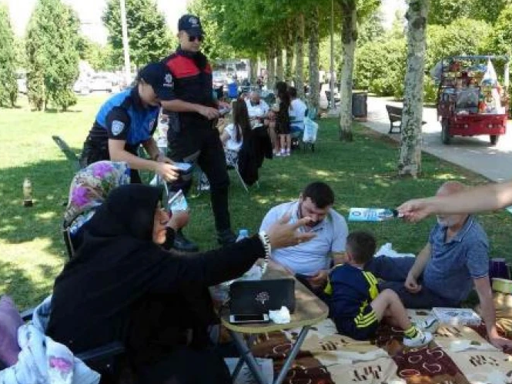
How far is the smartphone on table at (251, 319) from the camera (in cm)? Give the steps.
Edge pixels: (228, 319), (268, 318)
Actual size: about 19.3 cm
Size in pixels = sqrt((268 - 228)^2 + (319 - 318)^2) = 40 px
Focal length: about 590 px
Depth = focal length * actual size / size in pixels = 590 * 19.3 / 40 = 284.7 cm
